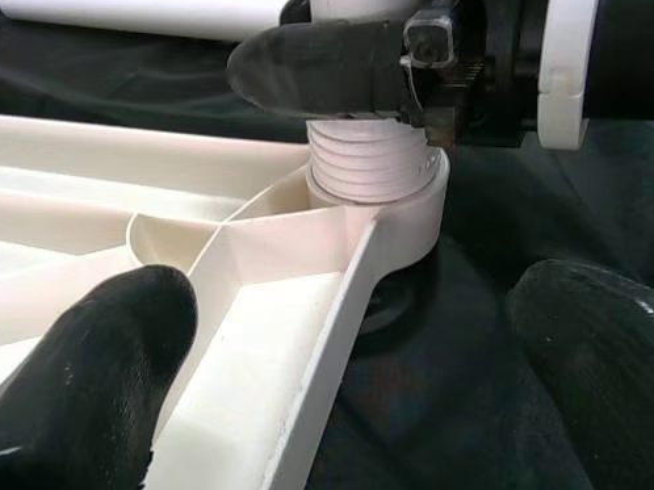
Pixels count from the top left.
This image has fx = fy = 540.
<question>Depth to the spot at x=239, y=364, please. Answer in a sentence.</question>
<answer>The picture puts the spot at x=239, y=364 at a depth of 17.5 cm.</answer>
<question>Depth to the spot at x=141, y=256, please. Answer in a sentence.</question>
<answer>The picture puts the spot at x=141, y=256 at a depth of 20.0 cm.</answer>
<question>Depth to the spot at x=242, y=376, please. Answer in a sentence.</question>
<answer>The picture puts the spot at x=242, y=376 at a depth of 17.1 cm.</answer>
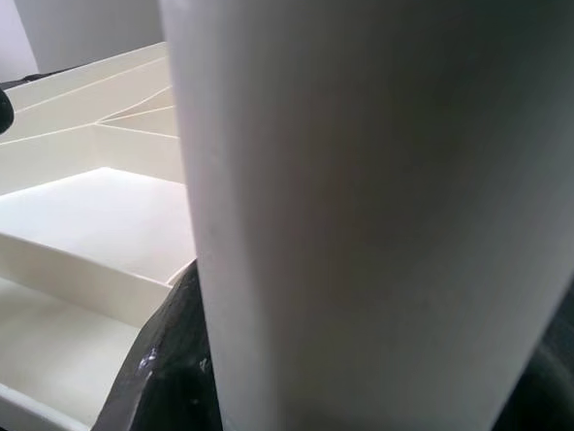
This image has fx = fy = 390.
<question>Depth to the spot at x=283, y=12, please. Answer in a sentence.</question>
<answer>The picture puts the spot at x=283, y=12 at a depth of 3.8 cm.</answer>
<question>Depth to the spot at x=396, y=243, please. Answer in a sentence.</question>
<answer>The picture puts the spot at x=396, y=243 at a depth of 4.7 cm.</answer>
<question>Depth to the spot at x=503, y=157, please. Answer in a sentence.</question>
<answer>The picture puts the spot at x=503, y=157 at a depth of 4.2 cm.</answer>
